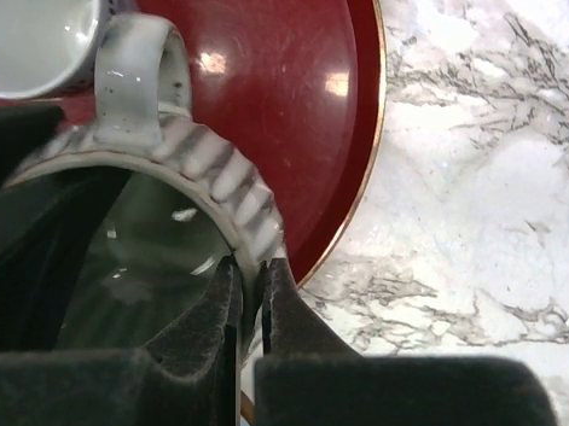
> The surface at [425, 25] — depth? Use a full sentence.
The range from the camera to the surface at [425, 25] is 9.6 in.
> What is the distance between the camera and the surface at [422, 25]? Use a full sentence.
The surface at [422, 25] appears at a camera distance of 9.6 in.
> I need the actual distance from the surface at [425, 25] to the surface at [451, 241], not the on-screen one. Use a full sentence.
Taking depth into account, the surface at [425, 25] and the surface at [451, 241] are 4.6 in apart.
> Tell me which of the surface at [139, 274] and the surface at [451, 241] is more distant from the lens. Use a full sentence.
Between the surface at [139, 274] and the surface at [451, 241], the greater distance from the camera belongs to the surface at [451, 241].
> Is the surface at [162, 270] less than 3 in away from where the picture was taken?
nope
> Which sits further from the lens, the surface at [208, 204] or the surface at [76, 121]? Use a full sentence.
Given the surface at [76, 121] and the surface at [208, 204], the farther one from the lens is the surface at [76, 121].
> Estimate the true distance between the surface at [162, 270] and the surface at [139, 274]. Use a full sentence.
Measured point to point, the surface at [162, 270] and the surface at [139, 274] are 0.4 in apart.
